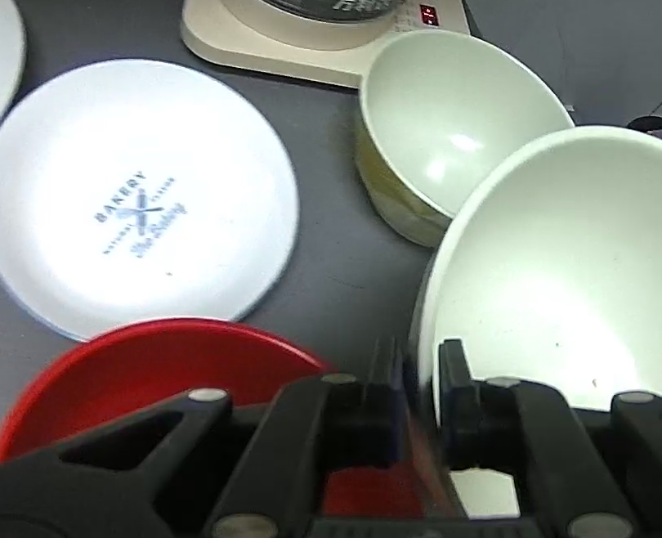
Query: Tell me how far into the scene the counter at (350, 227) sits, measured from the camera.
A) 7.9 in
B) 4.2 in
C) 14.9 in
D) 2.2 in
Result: C
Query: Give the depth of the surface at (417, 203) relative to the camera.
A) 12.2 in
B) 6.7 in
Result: A
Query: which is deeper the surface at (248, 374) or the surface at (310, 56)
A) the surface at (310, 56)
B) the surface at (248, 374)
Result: A
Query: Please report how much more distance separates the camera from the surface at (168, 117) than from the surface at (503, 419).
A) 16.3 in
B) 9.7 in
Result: B
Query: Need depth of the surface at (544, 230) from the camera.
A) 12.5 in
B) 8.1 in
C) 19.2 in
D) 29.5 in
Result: B
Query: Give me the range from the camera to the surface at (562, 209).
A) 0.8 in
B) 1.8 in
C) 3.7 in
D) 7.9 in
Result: D
